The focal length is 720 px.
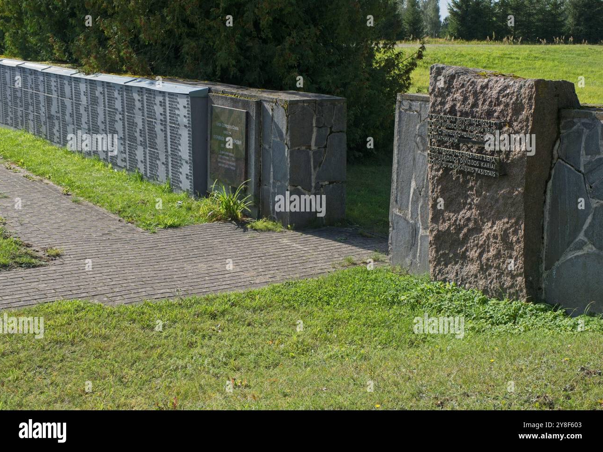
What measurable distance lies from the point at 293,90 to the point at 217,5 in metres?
2.10

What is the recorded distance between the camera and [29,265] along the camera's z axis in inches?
320

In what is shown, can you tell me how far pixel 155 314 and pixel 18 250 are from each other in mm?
2729

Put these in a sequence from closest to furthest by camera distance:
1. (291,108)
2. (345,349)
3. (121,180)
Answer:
(345,349), (291,108), (121,180)

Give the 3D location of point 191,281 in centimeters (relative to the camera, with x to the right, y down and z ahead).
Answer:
(-119, 60, 779)

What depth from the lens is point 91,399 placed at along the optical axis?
5037 millimetres

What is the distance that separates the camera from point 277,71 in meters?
13.6

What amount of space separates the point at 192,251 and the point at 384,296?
2795 mm

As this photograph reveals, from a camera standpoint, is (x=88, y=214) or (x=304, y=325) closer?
(x=304, y=325)

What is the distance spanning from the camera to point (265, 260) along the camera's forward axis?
861cm

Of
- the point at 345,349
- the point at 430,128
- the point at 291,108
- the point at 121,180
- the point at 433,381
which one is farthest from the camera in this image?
the point at 121,180

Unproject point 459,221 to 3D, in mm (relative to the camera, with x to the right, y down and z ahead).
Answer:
(1536, -43, 7034)

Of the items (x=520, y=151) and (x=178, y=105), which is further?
(x=178, y=105)

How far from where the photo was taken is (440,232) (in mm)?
7268

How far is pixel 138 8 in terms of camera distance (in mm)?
13362

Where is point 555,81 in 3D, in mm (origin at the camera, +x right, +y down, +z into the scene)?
(2218, -1262, 6297)

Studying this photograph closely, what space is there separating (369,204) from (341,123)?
2276mm

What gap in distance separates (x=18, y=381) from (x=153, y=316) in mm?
1544

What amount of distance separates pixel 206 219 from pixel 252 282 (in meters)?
2.87

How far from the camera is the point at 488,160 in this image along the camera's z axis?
6620 mm

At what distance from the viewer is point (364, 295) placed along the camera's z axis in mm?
7271

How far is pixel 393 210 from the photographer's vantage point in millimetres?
8166
